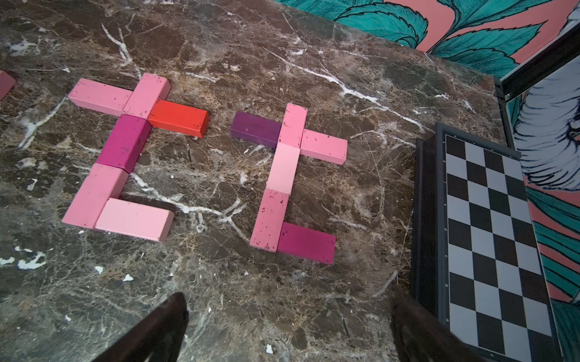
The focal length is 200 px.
how far do my fingers have to go to hit the black-and-white checkered board seen at x=500, y=311, each way
Answer: Right 21.2cm / down 10.7cm / forward 6.9cm
left or right for the magenta block seen at x=125, y=142
Answer: Left
How far forward is the magenta block seen at x=125, y=142, measured from the fingertips along where the gripper points?
Answer: 15.5cm
End effector frame, image vertical: up or down toward the magenta block seen at x=125, y=142?
Answer: Up
